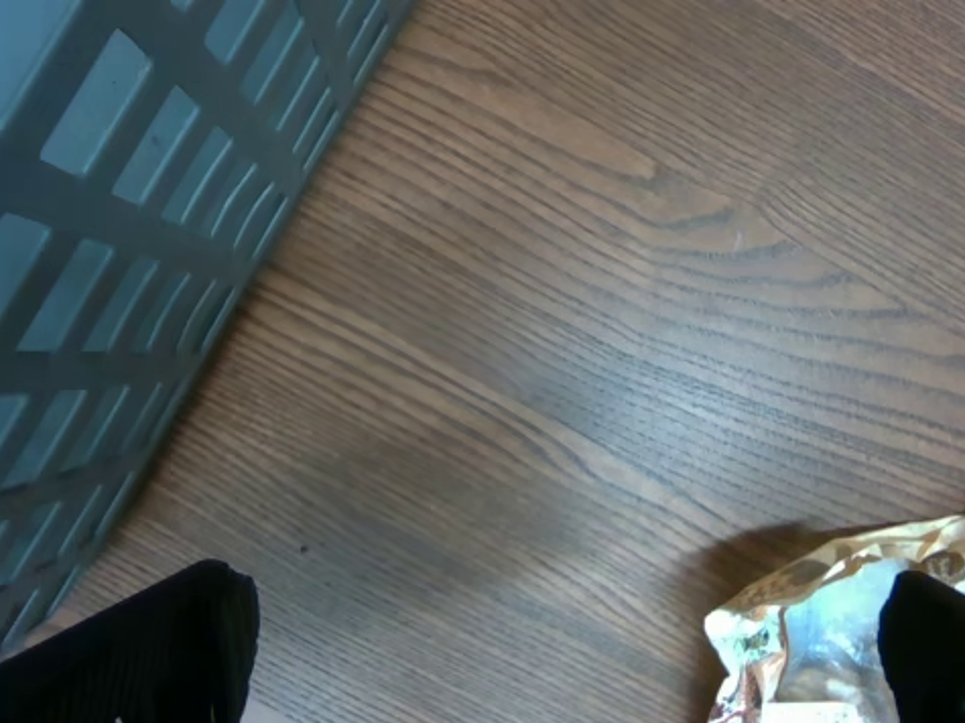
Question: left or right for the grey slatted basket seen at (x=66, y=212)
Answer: left

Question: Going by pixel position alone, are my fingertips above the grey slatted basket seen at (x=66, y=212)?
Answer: no

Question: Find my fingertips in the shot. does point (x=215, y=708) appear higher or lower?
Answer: lower

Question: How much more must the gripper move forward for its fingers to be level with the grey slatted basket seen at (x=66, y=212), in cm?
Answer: 5.9

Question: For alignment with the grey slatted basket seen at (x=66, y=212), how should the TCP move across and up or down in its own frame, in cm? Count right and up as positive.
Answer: (-9.8, 4.3)

